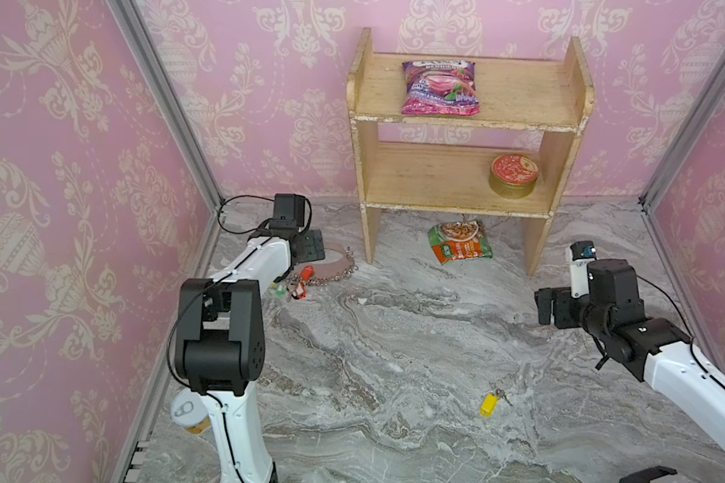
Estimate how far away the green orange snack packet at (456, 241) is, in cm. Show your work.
Real size: about 13.9 cm
Edges: (429, 244), (484, 238)
Size in pixels = sqrt((484 - 429)^2 + (244 - 238)^2) = 55 px
Focal length: about 450 px
Depth = focal length * real size / size in pixels = 450 * 13.9 / 55 = 113.7 cm
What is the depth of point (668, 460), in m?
0.811
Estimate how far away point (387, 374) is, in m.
0.920
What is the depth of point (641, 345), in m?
0.577
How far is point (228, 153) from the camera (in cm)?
115.9
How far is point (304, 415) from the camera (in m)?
0.865
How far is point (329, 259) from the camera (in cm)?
111.0
